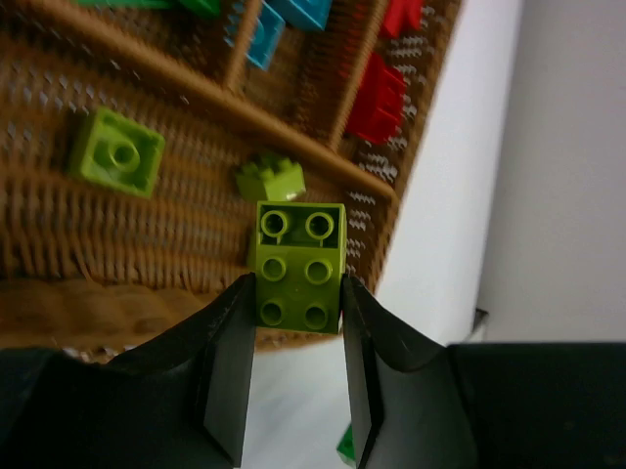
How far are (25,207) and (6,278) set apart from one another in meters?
0.033

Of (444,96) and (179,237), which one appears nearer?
(179,237)

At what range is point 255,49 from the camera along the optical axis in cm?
21.8

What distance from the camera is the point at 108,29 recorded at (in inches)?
5.20

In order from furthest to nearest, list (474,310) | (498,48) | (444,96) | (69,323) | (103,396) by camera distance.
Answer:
1. (474,310)
2. (498,48)
3. (444,96)
4. (69,323)
5. (103,396)

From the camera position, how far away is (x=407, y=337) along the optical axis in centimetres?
8.4

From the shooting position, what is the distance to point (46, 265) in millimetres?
181

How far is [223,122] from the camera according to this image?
0.216 meters

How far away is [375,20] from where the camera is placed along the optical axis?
0.798ft

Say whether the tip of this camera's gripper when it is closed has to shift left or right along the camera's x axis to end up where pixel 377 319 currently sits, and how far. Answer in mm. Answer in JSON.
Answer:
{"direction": "right", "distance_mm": 22}

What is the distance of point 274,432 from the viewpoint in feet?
1.208

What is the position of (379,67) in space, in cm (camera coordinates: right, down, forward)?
(4.5, -12.2, 27.8)

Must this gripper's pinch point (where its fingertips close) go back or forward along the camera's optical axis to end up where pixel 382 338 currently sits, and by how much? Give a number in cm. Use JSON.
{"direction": "back", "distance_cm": 6.5}

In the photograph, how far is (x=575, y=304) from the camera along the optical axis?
704mm

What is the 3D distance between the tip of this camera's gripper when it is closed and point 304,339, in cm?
13.1

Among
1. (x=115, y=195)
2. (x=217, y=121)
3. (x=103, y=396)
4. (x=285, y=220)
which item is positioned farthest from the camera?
(x=217, y=121)

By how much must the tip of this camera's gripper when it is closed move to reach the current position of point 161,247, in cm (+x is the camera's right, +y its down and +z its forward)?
(-8.4, -1.1, 7.5)

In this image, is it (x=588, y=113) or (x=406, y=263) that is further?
(x=588, y=113)

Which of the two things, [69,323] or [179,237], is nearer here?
[69,323]

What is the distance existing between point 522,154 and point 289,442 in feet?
2.020

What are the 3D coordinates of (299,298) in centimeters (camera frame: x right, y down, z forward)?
(-0.6, 2.2, 13.3)

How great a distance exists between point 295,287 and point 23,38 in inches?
5.94

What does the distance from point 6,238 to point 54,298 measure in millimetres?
33

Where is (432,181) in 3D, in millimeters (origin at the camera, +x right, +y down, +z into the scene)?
(150, -70, 495)

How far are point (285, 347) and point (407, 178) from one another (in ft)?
0.563

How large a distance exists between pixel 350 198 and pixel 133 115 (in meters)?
0.194

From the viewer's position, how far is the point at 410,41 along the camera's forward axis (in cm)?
32.7
